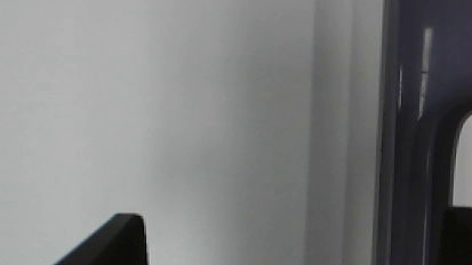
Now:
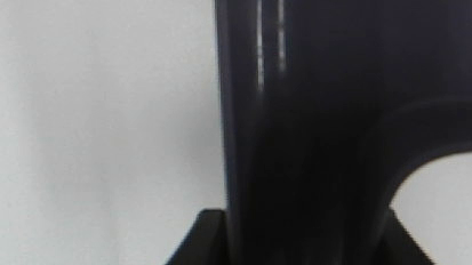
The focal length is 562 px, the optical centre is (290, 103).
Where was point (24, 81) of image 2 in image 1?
[227, 70]
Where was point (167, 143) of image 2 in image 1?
[313, 118]
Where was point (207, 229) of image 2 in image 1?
on the gripper
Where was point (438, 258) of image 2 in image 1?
out of view
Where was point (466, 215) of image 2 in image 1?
out of view
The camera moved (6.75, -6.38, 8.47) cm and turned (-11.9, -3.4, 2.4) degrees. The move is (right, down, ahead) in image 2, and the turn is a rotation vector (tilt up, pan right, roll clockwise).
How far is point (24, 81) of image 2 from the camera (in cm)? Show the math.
Match in image 1: (227, 70)
Lens distortion: small
Without the rotation = (227, 70) rotated by (11.9, 3.4, -2.4) degrees = (255, -48)
Disparity in x = 255 − 24 = 231 px
Pixels from centre = 255 − 290 = -35 px
Depth = (focal length × move right − pixels from centre × move ahead) / disparity = (562 × 6.75 − (-35) × 8.47) / 231 = (3793.5 − (-296.45)) / 231 = 4089.95 / 231 = 17.7 cm
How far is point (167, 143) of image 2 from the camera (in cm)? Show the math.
Match in image 1: (313, 118)
Lens distortion: small
Without the rotation = (313, 118) rotated by (11.9, 3.4, -2.4) degrees = (345, -2)
Disparity in x = 345 − 167 = 178 px
Pixels from centre = 345 − 290 = 55 px
Depth = (focal length × move right − pixels from centre × move ahead) / disparity = (562 × 6.75 − 55 × 8.47) / 178 = (3793.5 − 465.85) / 178 = 3327.65 / 178 = 18.7 cm
